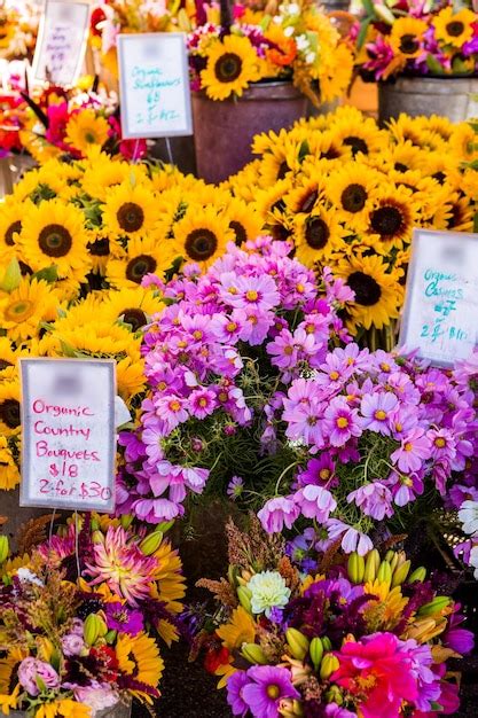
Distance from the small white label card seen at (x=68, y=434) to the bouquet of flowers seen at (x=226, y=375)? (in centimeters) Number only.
26
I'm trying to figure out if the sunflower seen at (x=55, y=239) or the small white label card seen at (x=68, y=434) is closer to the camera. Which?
small white label card
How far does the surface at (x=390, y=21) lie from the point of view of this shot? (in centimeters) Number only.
314
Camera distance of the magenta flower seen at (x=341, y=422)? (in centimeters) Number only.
182
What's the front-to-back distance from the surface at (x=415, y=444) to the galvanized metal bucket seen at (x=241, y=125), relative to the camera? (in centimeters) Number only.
118
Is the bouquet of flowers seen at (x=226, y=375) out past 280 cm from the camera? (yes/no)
No
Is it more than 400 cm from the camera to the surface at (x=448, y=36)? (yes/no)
No
